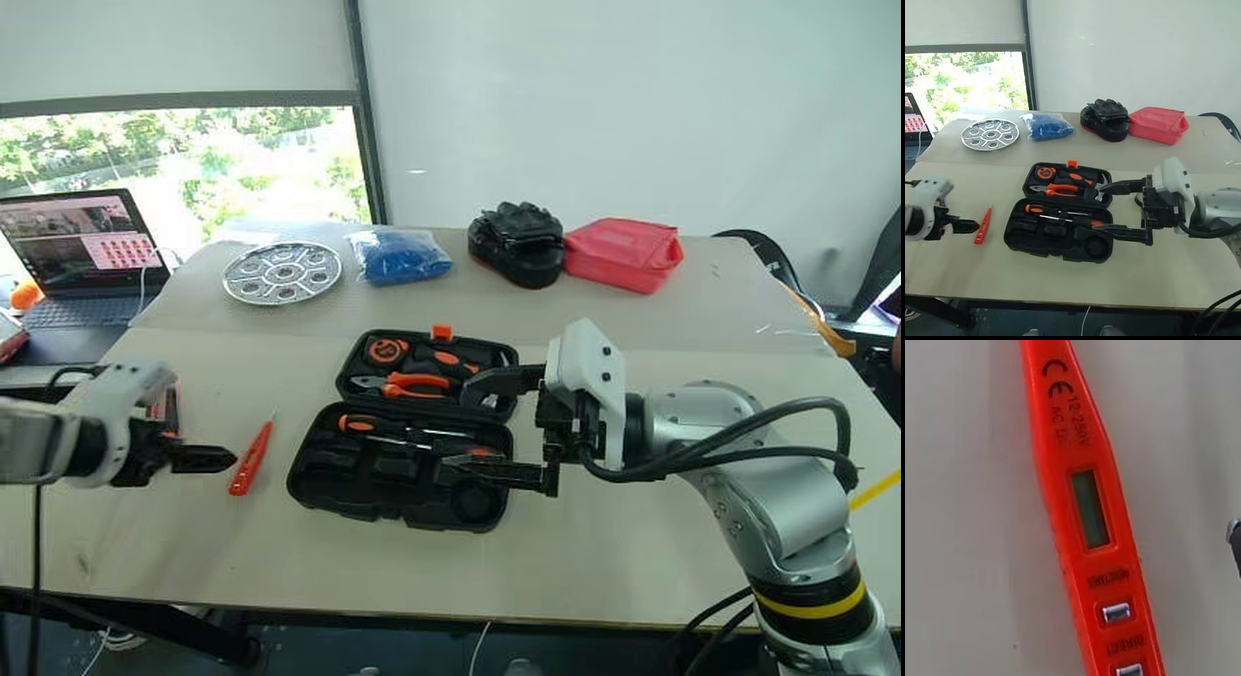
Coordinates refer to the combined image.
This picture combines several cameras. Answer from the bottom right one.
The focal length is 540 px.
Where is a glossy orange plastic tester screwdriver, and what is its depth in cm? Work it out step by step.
Position in the image: (1084, 486)
Endpoints: (1035, 449), (1106, 432)
Size in pixels = sqrt((1106 - 1035)^2 + (449 - 432)^2) = 73 px
True size ≈ 1.6 cm
Depth = focal length * true size / size in pixels = 540 * 1.6 / 73 = 11.8 cm
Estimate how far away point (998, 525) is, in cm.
12.1
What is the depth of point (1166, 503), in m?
0.124
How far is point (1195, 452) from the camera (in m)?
0.124
